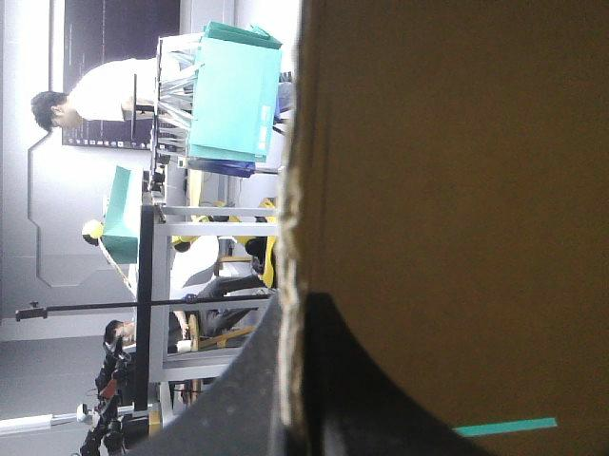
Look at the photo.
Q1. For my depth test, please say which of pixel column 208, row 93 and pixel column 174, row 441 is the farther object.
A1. I'd go with pixel column 208, row 93.

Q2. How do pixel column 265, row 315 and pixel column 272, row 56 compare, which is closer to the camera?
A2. Pixel column 265, row 315 is closest.

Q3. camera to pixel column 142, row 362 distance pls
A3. It's 2.67m away.

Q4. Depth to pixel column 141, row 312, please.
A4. 2.64m from the camera.

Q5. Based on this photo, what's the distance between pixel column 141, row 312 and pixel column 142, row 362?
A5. 0.30m

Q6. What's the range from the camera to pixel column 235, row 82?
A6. 2.89m or so.

